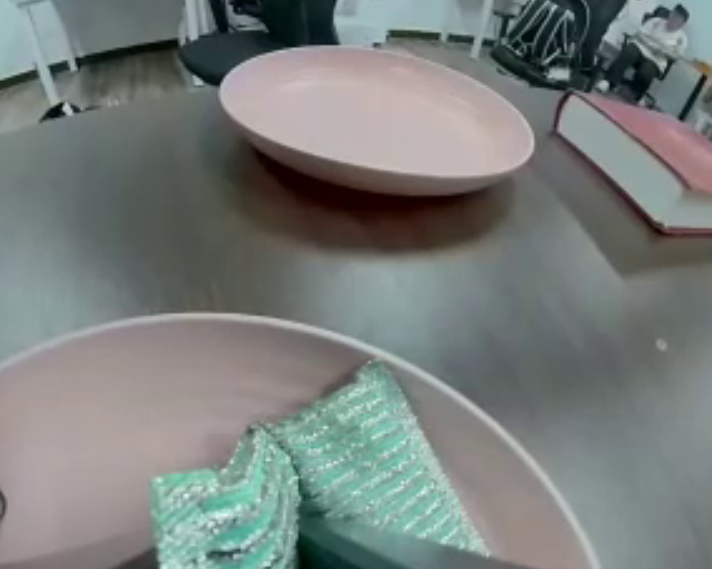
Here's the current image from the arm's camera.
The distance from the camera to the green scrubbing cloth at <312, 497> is 10.2cm.
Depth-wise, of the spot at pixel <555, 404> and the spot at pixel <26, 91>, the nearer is the spot at pixel <555, 404>.
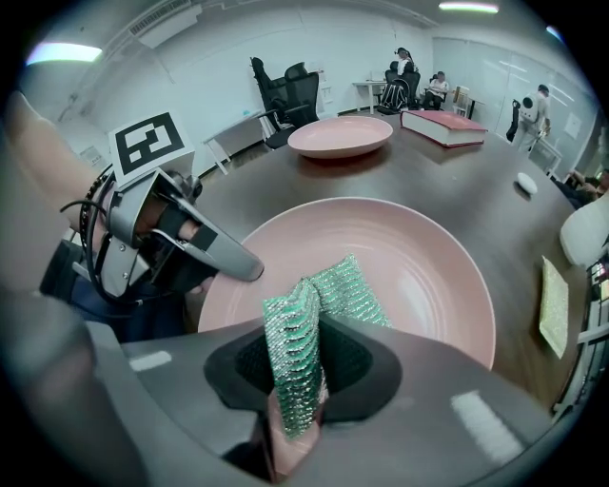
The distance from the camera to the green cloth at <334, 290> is 11.5cm.
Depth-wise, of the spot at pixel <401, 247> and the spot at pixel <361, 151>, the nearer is the spot at pixel <401, 247>.
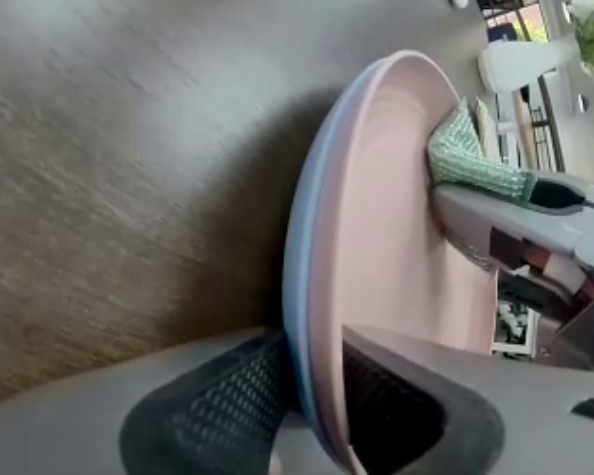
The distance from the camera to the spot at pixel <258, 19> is 10.9cm.
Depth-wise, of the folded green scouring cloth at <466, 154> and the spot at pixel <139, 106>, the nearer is the spot at pixel <139, 106>.
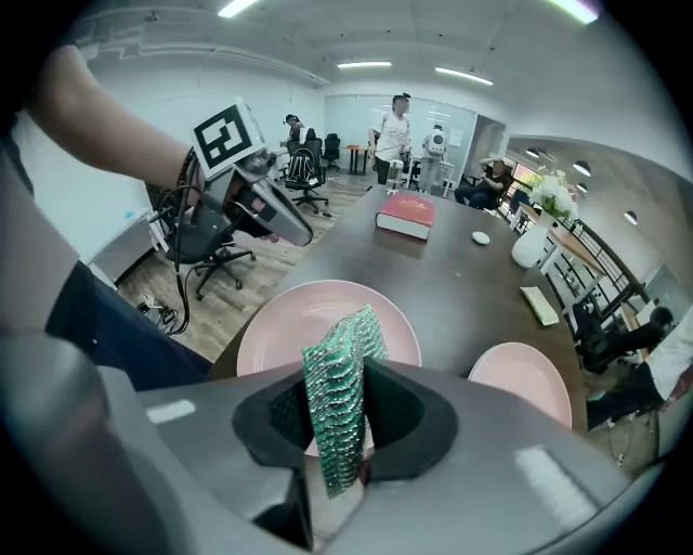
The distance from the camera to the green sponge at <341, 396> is 7.4cm.
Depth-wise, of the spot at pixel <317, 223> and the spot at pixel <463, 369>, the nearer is the spot at pixel <463, 369>.
